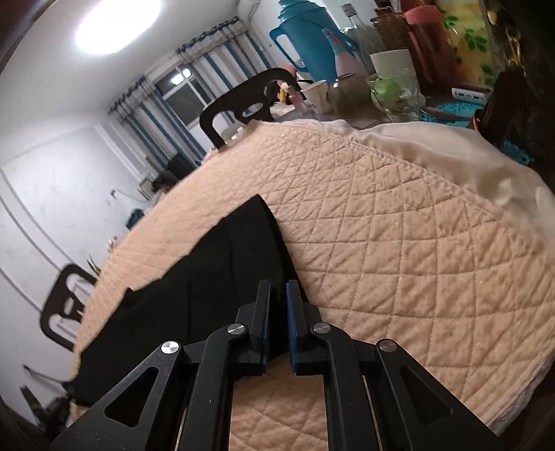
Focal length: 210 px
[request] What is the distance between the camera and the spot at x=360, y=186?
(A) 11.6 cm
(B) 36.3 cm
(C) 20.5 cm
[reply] (C)
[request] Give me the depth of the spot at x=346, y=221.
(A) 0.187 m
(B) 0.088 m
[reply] (A)
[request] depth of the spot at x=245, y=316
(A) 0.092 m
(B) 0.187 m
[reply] (A)
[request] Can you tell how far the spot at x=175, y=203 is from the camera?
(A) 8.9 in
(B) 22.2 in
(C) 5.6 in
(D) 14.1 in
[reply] (B)
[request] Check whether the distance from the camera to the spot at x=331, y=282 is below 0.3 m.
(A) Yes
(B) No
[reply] (A)
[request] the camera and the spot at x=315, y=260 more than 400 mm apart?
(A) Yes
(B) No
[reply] (B)
